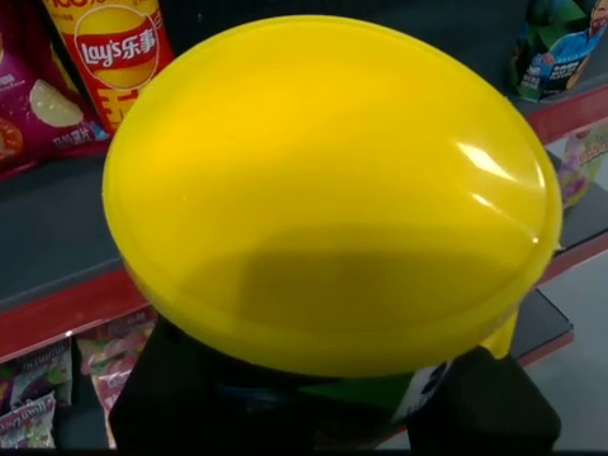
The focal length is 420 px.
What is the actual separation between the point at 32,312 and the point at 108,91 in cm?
18.6

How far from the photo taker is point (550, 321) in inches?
46.11

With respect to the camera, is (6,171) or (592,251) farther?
(592,251)

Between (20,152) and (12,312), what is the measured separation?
0.20 m

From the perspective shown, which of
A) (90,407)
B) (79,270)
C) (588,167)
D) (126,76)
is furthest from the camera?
(588,167)

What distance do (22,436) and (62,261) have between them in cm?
45.2

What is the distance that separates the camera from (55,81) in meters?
0.42

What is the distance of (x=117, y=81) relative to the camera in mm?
254

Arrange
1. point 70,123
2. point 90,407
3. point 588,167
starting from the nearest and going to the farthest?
point 70,123 < point 90,407 < point 588,167

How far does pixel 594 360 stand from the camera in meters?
1.21

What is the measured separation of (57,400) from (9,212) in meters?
0.41

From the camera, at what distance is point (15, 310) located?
1.011 ft

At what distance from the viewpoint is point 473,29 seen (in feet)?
1.85

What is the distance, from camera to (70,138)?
1.407ft

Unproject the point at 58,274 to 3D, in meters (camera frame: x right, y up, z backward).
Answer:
(-0.201, -0.038, -0.325)

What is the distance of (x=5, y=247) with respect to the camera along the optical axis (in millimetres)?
355

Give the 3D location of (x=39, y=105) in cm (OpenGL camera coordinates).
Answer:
(-27.2, 12.6, -40.9)

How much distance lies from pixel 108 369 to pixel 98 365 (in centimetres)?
2.6

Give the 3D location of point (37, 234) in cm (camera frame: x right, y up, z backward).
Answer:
(-24.4, -0.7, -36.2)

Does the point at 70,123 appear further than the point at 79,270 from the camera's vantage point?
Yes

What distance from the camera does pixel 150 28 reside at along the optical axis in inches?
9.48

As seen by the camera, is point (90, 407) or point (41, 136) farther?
point (90, 407)

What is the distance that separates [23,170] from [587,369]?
1413 mm
